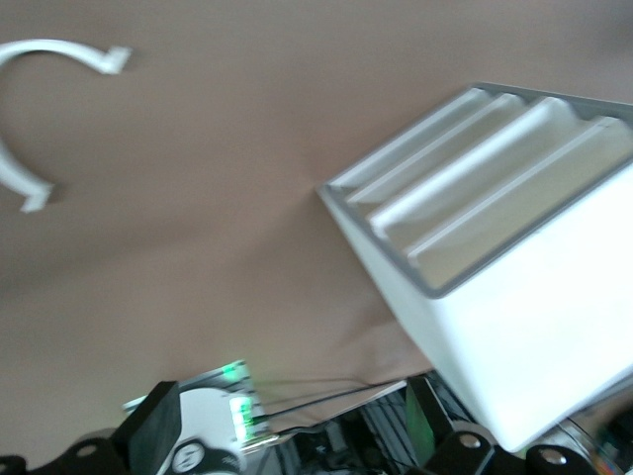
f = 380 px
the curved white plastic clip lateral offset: 12.0 in to the left
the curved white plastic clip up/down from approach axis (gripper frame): 4.3 in up
